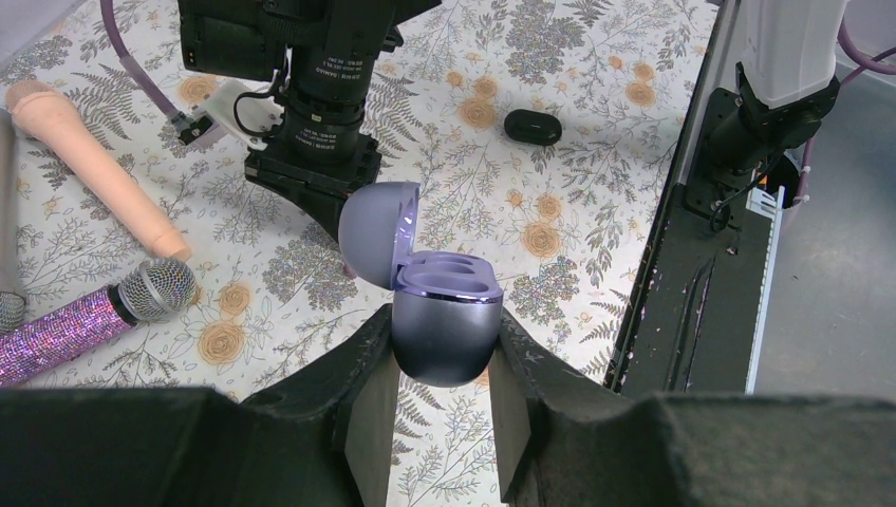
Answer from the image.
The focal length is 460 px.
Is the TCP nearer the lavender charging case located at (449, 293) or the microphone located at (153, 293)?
The lavender charging case
